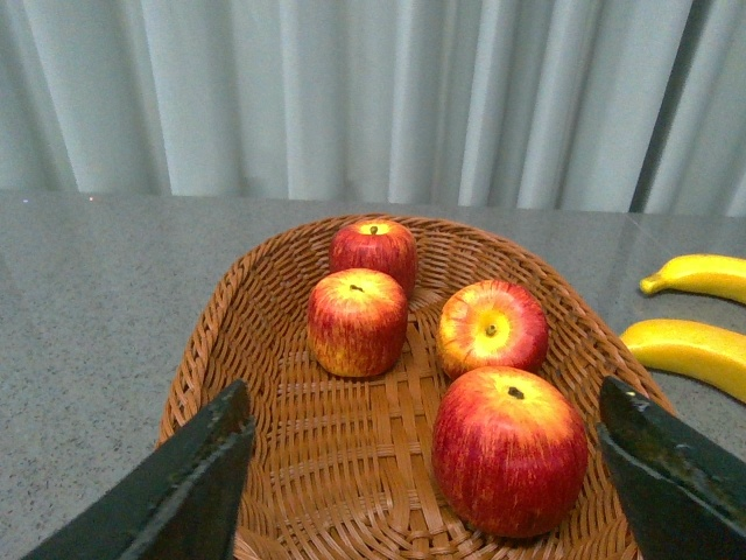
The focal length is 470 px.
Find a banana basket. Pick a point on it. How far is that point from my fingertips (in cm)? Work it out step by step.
Where the fingertips would meet: pixel (413, 385), depth: about 10.2 cm
Banana basket: pixel (340, 487), depth: about 23.8 cm
Ahead = object depth - fingertip depth = 23.8 - 10.2 = 13.6 cm
Right of the fingertips: about -2.5 cm
Down from the fingertips: about 8.1 cm
Distance = sqrt(ahead^2 + right^2 + down^2) = sqrt(13.6^2 + (-2.5)^2 + 8.1^2) = 16.0 cm
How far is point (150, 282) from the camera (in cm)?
44.4
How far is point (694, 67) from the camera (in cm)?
56.8
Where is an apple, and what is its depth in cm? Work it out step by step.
Location: (508, 434)
Edge pixels: (488, 532), (528, 372)
Apparent size = sqrt((528 - 488)^2 + (532 - 372)^2) = 165 px
Actual size: about 7.3 cm
Depth = focal length * actual size / apparent size = 470 * 7.3 / 165 = 20.8 cm
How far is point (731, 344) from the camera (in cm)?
32.2
